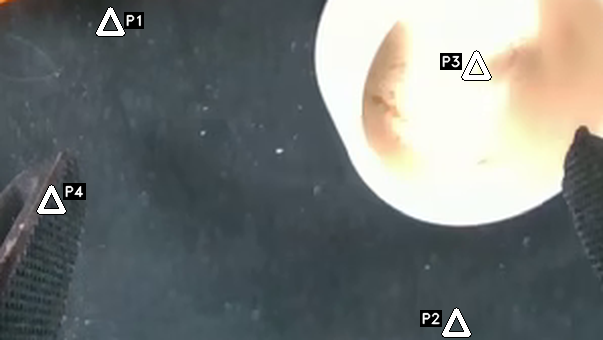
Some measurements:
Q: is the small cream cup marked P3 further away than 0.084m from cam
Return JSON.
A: {"result": true}
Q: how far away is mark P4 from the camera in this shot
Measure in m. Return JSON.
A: {"result_m": 0.102}
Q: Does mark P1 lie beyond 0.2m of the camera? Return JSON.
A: {"result": false}
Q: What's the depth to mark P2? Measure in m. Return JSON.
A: {"result_m": 0.193}
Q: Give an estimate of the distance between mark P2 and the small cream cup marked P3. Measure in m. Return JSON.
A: {"result_m": 0.085}
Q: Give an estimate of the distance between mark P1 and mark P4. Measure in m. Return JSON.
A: {"result_m": 0.051}
